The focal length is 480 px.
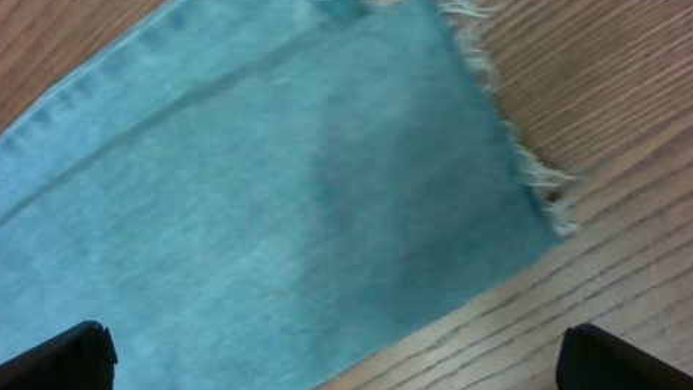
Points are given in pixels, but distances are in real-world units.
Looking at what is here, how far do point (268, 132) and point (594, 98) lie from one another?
0.461 ft

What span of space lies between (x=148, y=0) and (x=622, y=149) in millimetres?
216

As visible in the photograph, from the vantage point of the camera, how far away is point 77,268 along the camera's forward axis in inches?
10.12

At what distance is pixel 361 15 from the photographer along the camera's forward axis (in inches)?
7.85

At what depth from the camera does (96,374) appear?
90 millimetres

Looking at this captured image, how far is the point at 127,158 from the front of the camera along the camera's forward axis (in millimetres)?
234

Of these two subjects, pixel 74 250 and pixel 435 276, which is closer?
pixel 435 276

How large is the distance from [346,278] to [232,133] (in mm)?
88

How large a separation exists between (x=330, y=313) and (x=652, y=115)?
169 mm

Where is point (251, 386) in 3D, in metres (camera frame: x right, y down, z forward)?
(-0.052, 0.104, 0.264)

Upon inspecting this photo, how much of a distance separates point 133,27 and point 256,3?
0.06 meters

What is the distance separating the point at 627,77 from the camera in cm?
19.3

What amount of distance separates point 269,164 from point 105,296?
4.84 inches

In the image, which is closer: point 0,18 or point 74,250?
point 0,18

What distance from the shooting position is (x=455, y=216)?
219 mm

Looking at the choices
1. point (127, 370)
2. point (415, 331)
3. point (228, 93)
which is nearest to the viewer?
point (228, 93)

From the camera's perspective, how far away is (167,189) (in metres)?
0.24

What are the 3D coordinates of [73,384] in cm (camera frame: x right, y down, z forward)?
(-4.7, 3.2, 8.2)

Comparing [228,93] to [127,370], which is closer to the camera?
[228,93]

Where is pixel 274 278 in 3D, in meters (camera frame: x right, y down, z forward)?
(-0.037, 0.042, 0.242)

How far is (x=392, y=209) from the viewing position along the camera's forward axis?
22.3 cm

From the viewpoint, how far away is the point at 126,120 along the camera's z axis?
0.748ft

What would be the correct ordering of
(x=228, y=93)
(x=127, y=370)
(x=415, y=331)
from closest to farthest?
(x=228, y=93), (x=415, y=331), (x=127, y=370)
